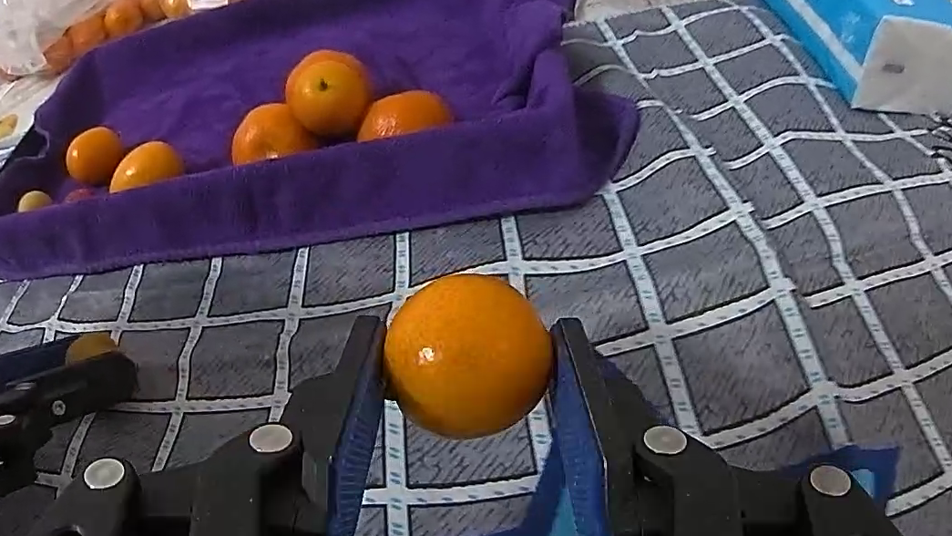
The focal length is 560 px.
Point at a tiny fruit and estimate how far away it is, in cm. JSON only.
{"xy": [267, 131], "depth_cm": 22.6}
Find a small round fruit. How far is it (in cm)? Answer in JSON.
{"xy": [95, 151], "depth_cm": 26.7}
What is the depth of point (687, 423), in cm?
14.4
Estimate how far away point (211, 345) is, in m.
0.19
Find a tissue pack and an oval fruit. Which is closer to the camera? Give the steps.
Tissue pack: pixel (879, 28), depth: about 19.5 cm
Oval fruit: pixel (469, 353), depth: about 10.1 cm
Depths: 10.1 < 19.5
Answer: oval fruit
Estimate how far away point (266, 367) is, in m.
0.18
